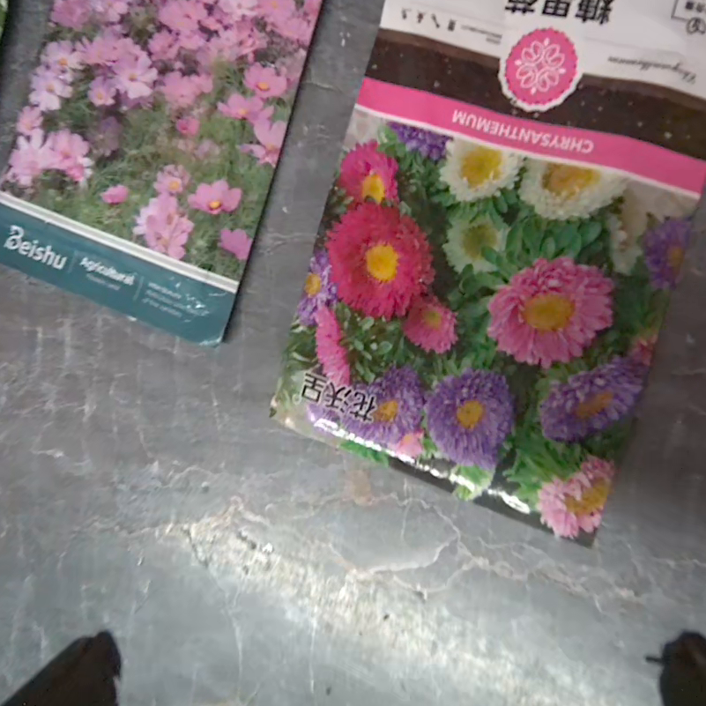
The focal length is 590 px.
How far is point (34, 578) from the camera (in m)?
0.232
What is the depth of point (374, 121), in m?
0.201
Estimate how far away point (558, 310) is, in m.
0.183
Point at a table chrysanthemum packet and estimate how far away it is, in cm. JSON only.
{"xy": [523, 228], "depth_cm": 18.9}
